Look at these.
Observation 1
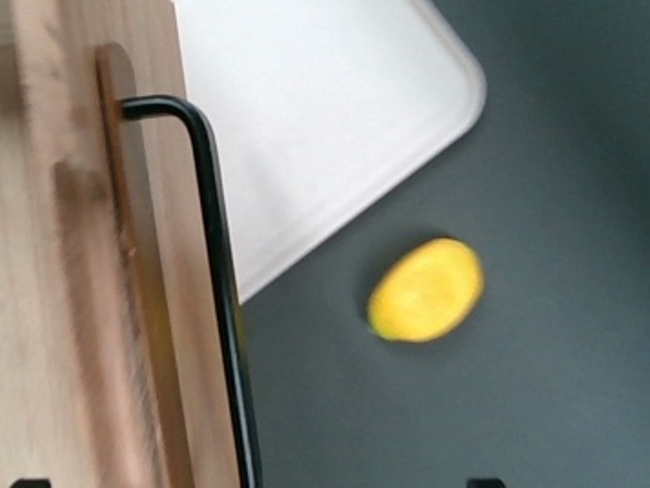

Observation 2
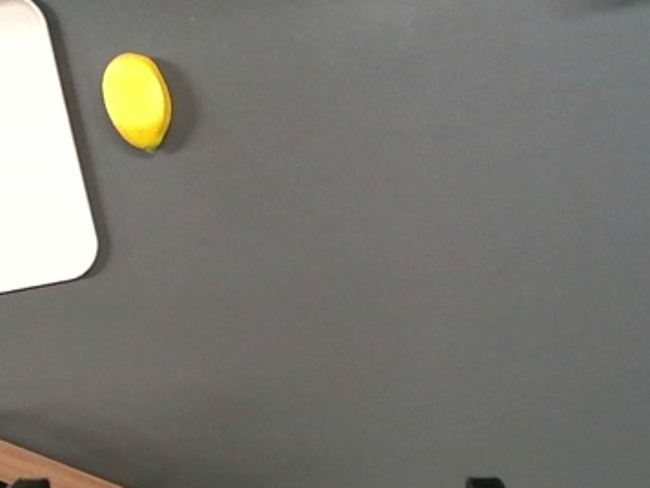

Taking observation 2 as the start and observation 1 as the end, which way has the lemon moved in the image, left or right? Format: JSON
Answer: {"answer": "right"}
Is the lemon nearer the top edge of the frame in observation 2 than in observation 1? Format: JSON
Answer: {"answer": "yes"}
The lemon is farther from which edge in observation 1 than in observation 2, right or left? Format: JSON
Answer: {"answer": "left"}
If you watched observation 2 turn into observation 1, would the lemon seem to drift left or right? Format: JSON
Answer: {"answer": "right"}
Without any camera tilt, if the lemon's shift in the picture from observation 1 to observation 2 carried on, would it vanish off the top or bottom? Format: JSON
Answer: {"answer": "top"}
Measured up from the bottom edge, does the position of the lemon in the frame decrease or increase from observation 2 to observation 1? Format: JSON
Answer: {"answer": "decrease"}
